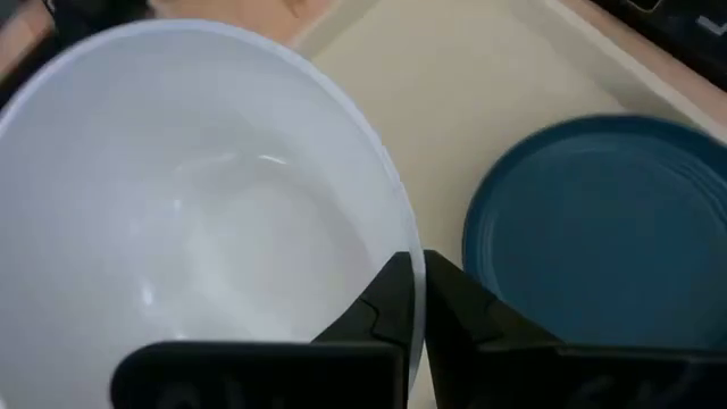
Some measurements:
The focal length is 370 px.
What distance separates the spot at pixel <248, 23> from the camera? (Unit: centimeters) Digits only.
40.9
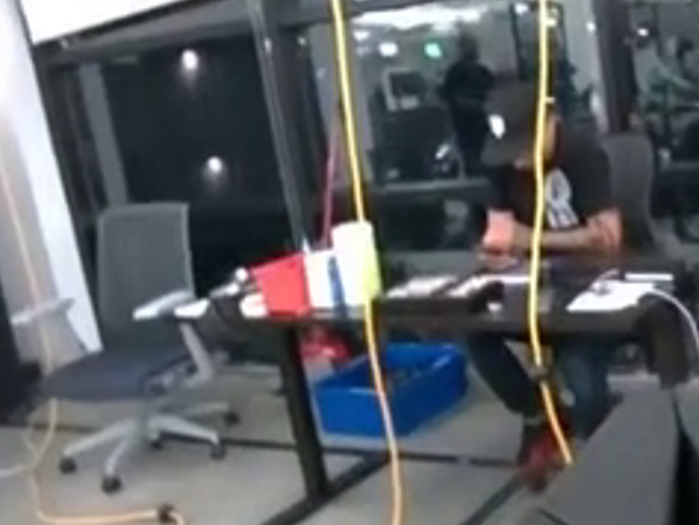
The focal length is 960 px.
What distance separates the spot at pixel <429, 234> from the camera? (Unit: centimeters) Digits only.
410.7
